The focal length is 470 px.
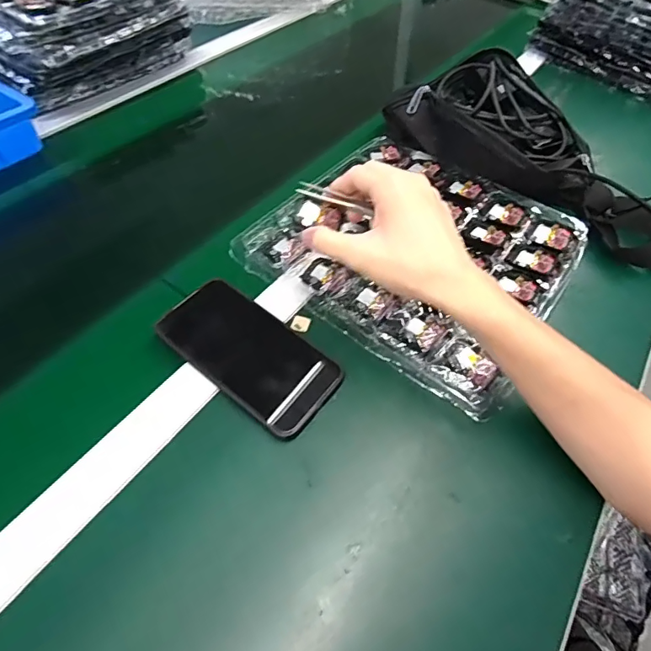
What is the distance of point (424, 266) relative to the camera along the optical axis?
337 millimetres

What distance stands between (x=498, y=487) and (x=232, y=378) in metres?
0.224

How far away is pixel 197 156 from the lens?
2.816 ft

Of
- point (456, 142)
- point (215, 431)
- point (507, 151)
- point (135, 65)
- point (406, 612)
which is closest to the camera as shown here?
point (406, 612)

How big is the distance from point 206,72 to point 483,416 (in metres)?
0.842

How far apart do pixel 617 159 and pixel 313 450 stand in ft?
2.603

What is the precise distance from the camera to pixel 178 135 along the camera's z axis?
2.711ft

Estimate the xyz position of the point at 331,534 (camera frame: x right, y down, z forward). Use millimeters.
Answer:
(6, 145, 358)

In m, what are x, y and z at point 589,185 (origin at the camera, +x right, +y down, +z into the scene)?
(0.308, -0.163, 0.507)

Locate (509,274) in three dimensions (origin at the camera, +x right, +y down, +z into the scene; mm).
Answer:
(183, -52, 452)

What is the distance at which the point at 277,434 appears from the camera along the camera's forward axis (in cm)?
38.9

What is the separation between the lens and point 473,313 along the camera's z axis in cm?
33.5

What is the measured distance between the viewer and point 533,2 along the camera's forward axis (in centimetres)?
92.8

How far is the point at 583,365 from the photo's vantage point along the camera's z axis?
1.114ft

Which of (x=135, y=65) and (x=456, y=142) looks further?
(x=135, y=65)

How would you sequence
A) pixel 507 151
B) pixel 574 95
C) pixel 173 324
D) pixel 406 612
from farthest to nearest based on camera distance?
pixel 574 95
pixel 507 151
pixel 173 324
pixel 406 612

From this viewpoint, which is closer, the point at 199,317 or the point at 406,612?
the point at 406,612

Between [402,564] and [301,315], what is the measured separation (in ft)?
0.715

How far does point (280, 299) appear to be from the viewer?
46.2 cm

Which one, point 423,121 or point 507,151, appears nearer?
point 507,151

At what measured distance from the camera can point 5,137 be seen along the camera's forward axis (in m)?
0.554

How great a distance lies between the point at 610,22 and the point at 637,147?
21.7 centimetres

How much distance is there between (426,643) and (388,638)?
0.024 metres
